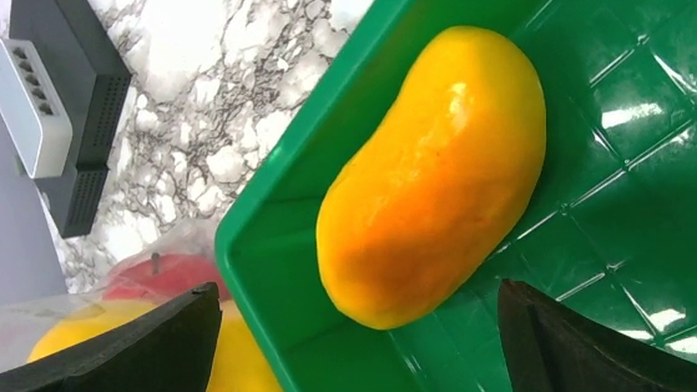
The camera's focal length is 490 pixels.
If the round toy fruit at (433,191) and the red apple exchange spots in this image, where does the round toy fruit at (433,191) sit relative to the red apple, left or right?
[A] left [B] right
Answer: [A] left
If this photo were rotated 360 degrees, which side would the red apple be on, right or left?
[A] right [B] left
Answer: [B] left
Suppose a sound pulse were emitted from the camera. Which would it hit later, the round toy fruit at (433,191) or the red apple?
[A] the red apple [B] the round toy fruit
Answer: [A] the red apple
Suppose the image is a map with north at the bottom. Is the red apple north of the round toy fruit at (433,191)?
[A] no [B] yes
Answer: [B] yes
Moving at the same steady speed straight from the camera, which could the gripper reach last, the red apple or the round toy fruit at (433,191)?
[A] the round toy fruit [B] the red apple
Answer: [B] the red apple
